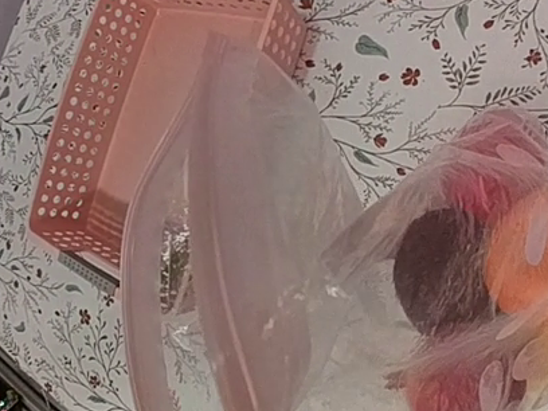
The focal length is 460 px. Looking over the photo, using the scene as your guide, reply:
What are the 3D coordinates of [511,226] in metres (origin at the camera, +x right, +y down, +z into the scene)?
(0.143, 0.014, 0.251)

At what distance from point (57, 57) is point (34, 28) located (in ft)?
0.313

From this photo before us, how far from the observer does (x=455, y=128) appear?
345mm

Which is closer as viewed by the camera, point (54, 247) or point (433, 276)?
point (433, 276)

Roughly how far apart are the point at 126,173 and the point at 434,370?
358mm

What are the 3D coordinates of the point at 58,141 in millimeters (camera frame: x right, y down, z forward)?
(-218, -63, 427)

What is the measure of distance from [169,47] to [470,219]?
35.4 centimetres

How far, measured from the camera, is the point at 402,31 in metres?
0.368

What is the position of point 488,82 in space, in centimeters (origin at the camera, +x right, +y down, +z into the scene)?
(17.5, -9.7, 33.6)

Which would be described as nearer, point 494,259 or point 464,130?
point 494,259

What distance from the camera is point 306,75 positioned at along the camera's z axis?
0.400 metres

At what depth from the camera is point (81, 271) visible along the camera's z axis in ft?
1.249

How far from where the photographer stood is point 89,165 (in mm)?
470

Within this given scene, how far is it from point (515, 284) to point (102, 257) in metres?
0.353

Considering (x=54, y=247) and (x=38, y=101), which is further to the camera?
(x=38, y=101)

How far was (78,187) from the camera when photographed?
46.5 centimetres

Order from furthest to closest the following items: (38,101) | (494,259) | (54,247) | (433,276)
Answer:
(38,101) → (54,247) → (433,276) → (494,259)

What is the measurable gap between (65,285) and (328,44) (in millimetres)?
400

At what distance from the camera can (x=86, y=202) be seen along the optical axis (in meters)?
0.482

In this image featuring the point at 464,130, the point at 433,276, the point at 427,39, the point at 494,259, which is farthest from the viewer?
the point at 427,39

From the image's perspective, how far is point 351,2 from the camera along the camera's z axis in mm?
388

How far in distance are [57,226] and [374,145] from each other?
32.6 centimetres

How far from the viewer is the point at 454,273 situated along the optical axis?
0.269 metres
